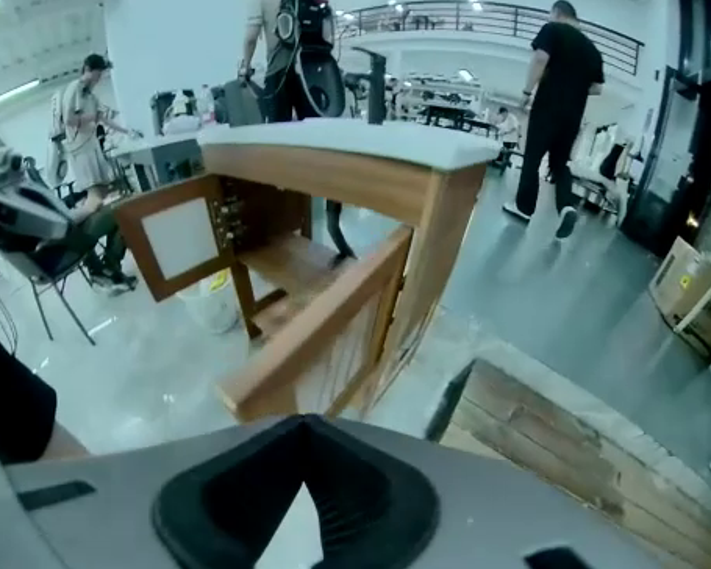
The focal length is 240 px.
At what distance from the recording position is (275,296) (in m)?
0.915

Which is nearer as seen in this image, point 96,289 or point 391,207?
point 391,207

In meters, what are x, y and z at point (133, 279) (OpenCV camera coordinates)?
(-1.389, -0.065, 1.102)

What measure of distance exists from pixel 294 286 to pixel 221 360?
1.750 feet

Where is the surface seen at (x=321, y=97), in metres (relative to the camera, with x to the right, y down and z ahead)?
(-0.157, -1.097, 1.198)

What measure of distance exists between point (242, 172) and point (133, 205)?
0.857ft

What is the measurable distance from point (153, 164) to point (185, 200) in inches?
24.99

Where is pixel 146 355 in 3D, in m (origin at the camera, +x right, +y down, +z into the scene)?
(-0.901, 0.301, 0.751)

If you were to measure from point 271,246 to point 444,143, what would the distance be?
642 millimetres

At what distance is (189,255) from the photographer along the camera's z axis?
53.6 cm

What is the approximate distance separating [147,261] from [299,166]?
445mm

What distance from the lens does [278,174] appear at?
37.2 centimetres

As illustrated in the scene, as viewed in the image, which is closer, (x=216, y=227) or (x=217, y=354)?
(x=216, y=227)

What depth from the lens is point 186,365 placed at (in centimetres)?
76.7

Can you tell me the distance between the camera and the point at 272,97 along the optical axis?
1149 mm

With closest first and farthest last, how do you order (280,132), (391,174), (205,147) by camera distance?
1. (391,174)
2. (280,132)
3. (205,147)

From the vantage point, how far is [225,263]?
64.4 centimetres

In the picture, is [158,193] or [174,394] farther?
[174,394]

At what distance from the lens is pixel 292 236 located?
0.800 meters

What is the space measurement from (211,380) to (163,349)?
31.4cm

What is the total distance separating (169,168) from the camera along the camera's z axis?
2.657ft

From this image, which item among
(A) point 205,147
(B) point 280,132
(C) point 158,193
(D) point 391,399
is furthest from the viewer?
(D) point 391,399

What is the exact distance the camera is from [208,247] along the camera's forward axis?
578 millimetres
